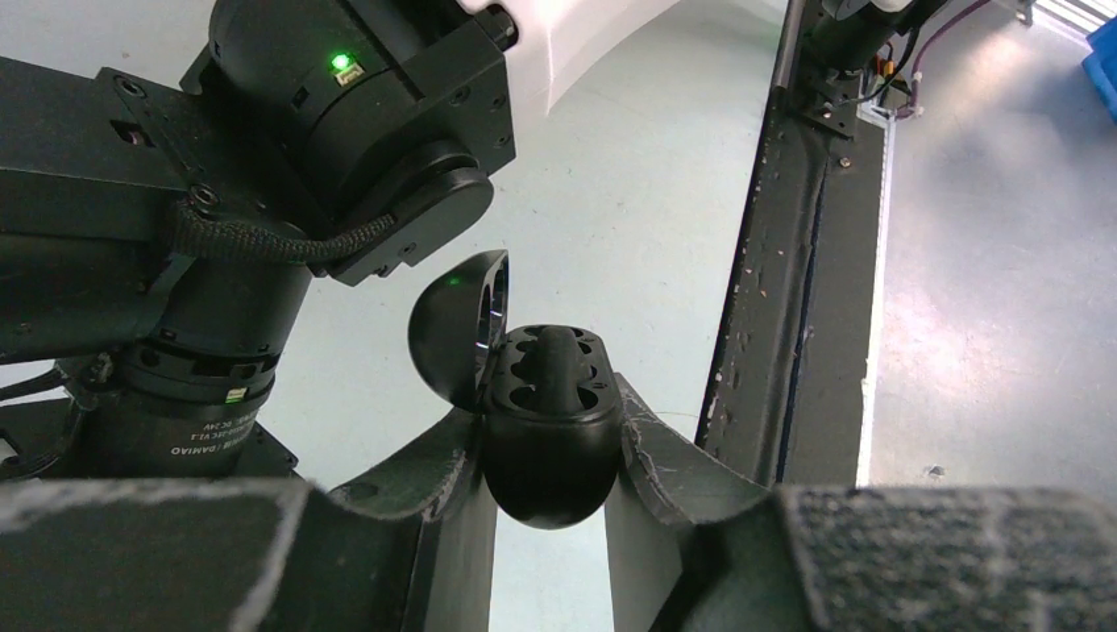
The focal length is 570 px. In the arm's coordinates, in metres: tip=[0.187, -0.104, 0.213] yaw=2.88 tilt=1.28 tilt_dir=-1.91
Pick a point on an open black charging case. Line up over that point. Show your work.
Open black charging case: at (551, 461)
Spot straight below the gripper: (556, 389)
Offset right in the picture ≈ -0.013 m
Offset up in the picture ≈ -0.026 m
Picture right, in the arm's axes = (cos(yaw), sin(yaw)) = (cos(2.88), sin(2.88)) = (-0.966, 0.259)
Picture up, in the arm's axes = (-sin(yaw), cos(yaw)) = (-0.259, -0.966)
Move = offset right · picture right + offset up · picture up = -0.013 · (-0.966, 0.259) + (-0.026) · (-0.259, -0.966) = (0.019, 0.022) m
Goal = tip + move = (0.187, -0.104) + (0.019, 0.022) = (0.206, -0.082) m
Distance to move = √(0.019² + 0.022²) = 0.029 m
Lined up already (within 0.02 m)? 0.029 ≥ 0.02, so no
